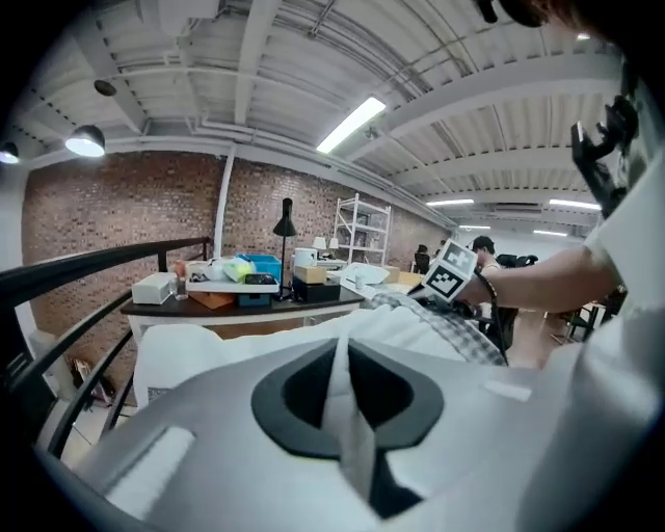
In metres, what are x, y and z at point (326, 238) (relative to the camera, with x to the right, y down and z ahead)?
(-0.203, -0.513, 3.216)

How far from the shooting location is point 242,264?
2.214ft

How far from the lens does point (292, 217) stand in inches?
109.88

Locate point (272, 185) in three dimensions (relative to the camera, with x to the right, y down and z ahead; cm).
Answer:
(-113.0, -137.9, 251.3)

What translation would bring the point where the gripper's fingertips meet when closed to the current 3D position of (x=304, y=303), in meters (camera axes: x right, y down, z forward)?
(-0.161, 0.143, 0.629)

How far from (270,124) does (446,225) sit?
6703mm

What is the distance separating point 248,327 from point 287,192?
229.6 centimetres

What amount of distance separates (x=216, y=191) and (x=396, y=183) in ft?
12.49

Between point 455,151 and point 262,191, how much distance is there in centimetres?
351.7

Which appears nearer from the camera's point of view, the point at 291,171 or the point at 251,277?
the point at 251,277

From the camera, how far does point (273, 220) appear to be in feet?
8.61

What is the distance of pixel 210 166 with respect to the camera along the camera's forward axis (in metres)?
1.93

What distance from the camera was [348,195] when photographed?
10.943 feet

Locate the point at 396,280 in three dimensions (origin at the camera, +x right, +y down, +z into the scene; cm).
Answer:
(54.3, 15.3, 137.8)

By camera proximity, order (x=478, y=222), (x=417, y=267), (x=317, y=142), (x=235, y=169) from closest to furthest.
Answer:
1. (x=235, y=169)
2. (x=317, y=142)
3. (x=417, y=267)
4. (x=478, y=222)

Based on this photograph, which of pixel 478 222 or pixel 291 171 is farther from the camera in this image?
pixel 478 222

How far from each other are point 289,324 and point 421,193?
5.01 meters

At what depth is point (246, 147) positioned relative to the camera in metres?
2.12

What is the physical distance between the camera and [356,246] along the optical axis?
289.0 cm

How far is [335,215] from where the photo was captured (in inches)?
127.47

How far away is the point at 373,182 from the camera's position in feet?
11.11

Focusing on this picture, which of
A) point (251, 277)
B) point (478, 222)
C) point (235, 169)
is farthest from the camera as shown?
point (478, 222)

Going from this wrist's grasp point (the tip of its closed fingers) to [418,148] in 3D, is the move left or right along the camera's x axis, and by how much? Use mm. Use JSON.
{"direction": "right", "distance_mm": 1469}

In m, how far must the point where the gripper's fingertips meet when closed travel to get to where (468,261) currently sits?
0.26

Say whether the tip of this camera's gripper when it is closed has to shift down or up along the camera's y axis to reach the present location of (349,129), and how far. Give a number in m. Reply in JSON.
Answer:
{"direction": "up", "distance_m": 1.558}

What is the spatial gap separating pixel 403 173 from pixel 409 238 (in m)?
2.12
